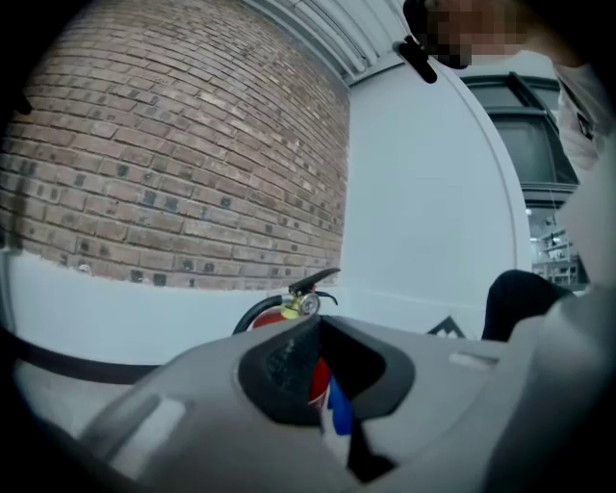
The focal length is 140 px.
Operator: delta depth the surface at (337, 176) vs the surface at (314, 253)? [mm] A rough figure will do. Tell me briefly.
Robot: Around 159 mm deeper.
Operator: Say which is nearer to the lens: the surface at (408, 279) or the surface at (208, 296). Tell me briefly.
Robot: The surface at (208, 296) is nearer.
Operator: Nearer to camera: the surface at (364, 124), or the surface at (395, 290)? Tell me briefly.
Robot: The surface at (395, 290) sits closer.
